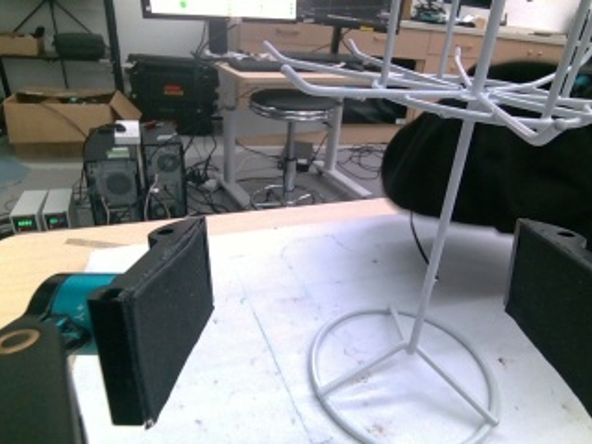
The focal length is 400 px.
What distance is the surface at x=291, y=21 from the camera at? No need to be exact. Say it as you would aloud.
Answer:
one hundred seventy-three centimetres
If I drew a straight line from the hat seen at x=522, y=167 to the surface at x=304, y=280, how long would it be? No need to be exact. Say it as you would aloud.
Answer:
twenty-two centimetres
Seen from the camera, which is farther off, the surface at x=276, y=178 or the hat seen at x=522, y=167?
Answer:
the surface at x=276, y=178
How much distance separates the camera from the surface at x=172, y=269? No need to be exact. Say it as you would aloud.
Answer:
eight centimetres
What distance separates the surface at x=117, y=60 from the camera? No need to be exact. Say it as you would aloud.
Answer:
two hundred sixty-six centimetres
